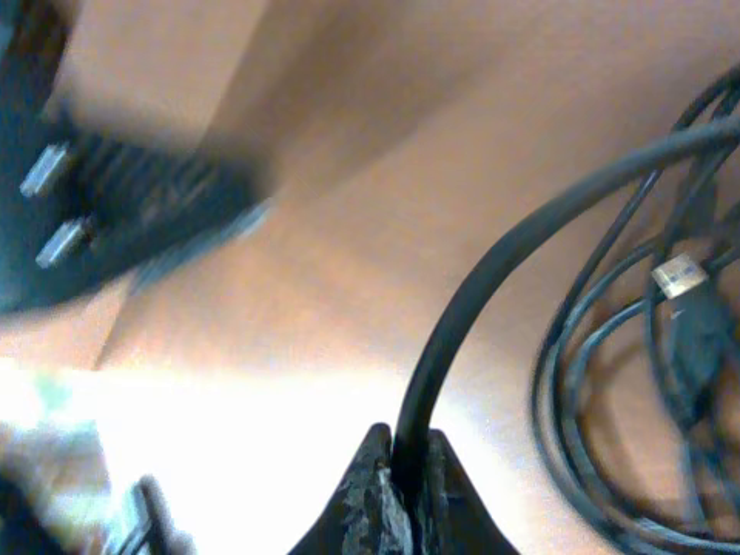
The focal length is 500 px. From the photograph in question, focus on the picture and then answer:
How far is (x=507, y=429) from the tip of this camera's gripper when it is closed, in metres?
0.18

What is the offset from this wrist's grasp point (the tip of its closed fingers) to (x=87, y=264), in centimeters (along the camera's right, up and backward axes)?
(-9.1, 3.8, -6.0)

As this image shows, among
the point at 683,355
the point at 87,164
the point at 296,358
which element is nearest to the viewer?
the point at 87,164

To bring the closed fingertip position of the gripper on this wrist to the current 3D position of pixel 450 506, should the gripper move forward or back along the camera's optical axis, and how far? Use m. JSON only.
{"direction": "back", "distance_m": 0.031}

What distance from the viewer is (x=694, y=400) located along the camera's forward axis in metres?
0.20

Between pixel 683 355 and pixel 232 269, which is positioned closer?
pixel 683 355

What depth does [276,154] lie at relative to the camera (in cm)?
59.0

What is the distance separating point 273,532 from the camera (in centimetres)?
37.7

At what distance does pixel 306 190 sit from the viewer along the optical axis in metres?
0.51

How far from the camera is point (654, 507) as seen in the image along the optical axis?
0.643 feet

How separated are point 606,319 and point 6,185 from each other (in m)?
0.24

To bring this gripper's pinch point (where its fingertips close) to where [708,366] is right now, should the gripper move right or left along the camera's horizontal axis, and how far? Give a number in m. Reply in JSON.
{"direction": "right", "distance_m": 0.132}

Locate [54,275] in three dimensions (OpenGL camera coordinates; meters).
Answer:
(-0.090, 0.001, -0.152)

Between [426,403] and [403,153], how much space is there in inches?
13.52

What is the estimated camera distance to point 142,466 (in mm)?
592

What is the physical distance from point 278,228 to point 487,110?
26.1 cm

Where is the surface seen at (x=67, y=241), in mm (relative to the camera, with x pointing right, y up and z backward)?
(-88, 11, -154)

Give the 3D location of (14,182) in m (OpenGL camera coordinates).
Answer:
(-0.099, 0.027, -0.148)

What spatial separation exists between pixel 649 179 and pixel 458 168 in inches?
5.49

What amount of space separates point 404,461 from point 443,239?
0.873ft

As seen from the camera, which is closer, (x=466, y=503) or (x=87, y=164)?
(x=466, y=503)

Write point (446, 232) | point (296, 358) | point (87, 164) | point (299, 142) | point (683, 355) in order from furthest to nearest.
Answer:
point (299, 142) > point (296, 358) > point (446, 232) > point (683, 355) > point (87, 164)

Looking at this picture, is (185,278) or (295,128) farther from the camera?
(185,278)

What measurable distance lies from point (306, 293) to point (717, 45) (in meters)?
0.34

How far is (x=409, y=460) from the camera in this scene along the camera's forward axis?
8.3 centimetres

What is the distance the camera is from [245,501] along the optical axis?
417 mm

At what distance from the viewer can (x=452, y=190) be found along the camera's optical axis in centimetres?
34.8
